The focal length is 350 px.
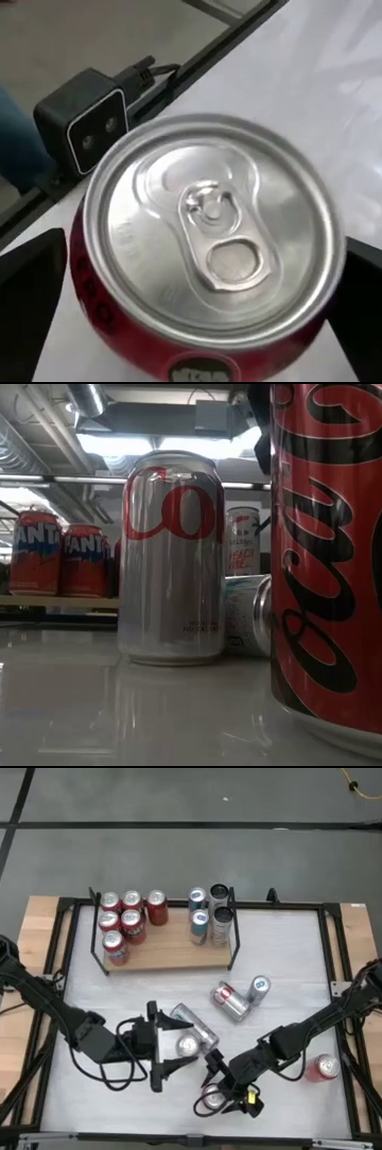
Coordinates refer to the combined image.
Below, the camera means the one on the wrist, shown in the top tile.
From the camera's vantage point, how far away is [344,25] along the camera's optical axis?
32.6 centimetres

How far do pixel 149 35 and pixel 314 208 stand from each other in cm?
161.1

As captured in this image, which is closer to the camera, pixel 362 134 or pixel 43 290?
pixel 43 290

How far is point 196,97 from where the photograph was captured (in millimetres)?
260

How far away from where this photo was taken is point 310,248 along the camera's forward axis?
82 millimetres

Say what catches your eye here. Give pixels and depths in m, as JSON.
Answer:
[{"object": "upright red can", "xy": [210, 244], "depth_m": 0.079}]

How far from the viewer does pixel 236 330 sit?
7.2 centimetres

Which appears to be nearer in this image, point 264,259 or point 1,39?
point 264,259

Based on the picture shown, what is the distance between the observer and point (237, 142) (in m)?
0.093

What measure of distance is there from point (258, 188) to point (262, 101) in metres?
0.193

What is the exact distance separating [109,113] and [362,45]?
0.245 meters

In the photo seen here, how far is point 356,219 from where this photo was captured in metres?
0.223

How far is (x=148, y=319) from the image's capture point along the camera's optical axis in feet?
0.230

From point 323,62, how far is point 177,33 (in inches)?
55.14

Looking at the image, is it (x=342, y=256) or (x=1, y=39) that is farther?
(x=1, y=39)

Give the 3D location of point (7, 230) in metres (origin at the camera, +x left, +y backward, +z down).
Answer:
(0.107, -0.189, 0.023)

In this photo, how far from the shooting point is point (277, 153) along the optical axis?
0.091 m

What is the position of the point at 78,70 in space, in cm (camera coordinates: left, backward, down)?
(46.6, -136.4, -49.7)
